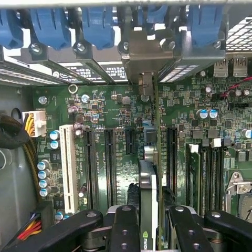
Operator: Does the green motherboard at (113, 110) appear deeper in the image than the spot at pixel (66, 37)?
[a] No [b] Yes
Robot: [b]
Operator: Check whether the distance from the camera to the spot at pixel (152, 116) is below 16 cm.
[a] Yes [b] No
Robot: [b]
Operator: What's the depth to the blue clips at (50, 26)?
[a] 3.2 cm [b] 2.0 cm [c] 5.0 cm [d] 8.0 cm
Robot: [d]
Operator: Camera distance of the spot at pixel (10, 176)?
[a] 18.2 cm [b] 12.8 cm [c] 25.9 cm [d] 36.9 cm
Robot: [a]
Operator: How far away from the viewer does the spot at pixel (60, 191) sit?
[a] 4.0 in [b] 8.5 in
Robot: [b]
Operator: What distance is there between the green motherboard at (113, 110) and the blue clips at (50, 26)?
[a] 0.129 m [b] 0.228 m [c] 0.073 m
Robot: [a]
